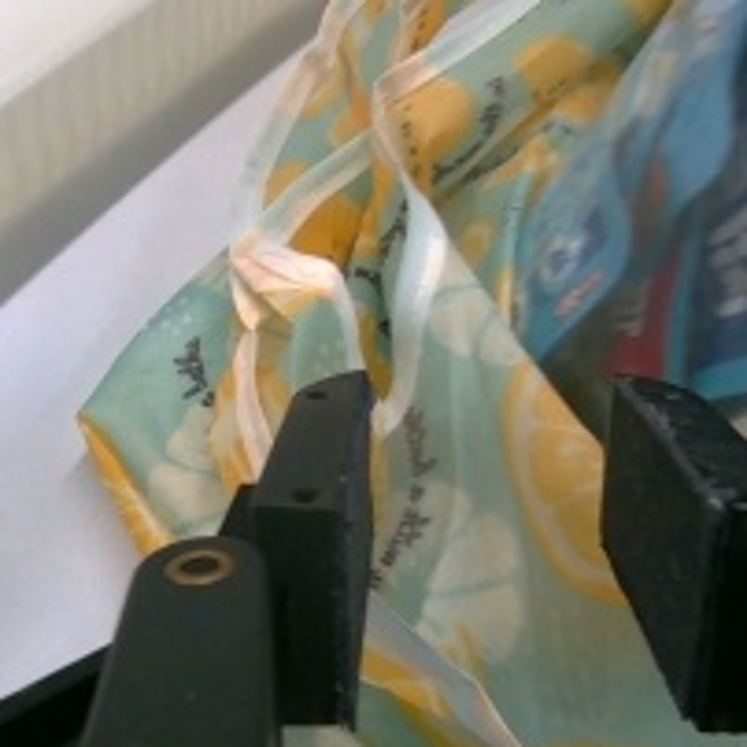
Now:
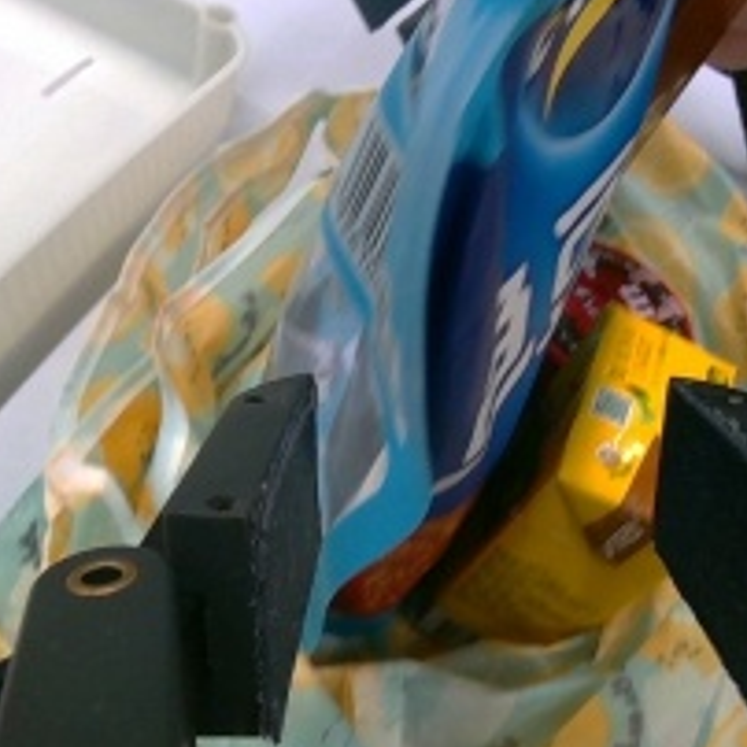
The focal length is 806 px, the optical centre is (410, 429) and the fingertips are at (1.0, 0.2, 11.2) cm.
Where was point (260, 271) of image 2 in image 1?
[512, 55]
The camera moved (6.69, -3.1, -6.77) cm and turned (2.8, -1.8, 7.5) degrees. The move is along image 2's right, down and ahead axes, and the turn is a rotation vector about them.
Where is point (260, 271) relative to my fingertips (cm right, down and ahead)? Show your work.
In image 1: (512, 55)
Lens distortion: small
Corrected for the turn = (512, 55) rotated by (-2.8, 1.8, -7.5) degrees = (489, 89)
Disparity in x = 489 - 260 = 229 px
Pixels from centre = 489 - 410 = 79 px
Depth = (focal length × move right - pixels from centre × move ahead) / disparity = (806 × 6.69 - 79 × (-6.77)) / 229 = (5392.14 - (-534.83)) / 229 = 5926.97 / 229 = 25.9 cm
Right of the camera = (x - centre x) × depth / focal length = (260 - 410) × 25.9 / 806 = -4.8 cm
Down from the camera = (y - centre y) × depth / focal length = (271 - 429) × 25.9 / 806 = -5.1 cm
Offset = (right, down, depth) - fingertips = (-4.8, -5.1, 25.9) - (1.0, 0.2, 11.2) = (-5.8, -5.3, 14.7) cm
Between the fingers? no
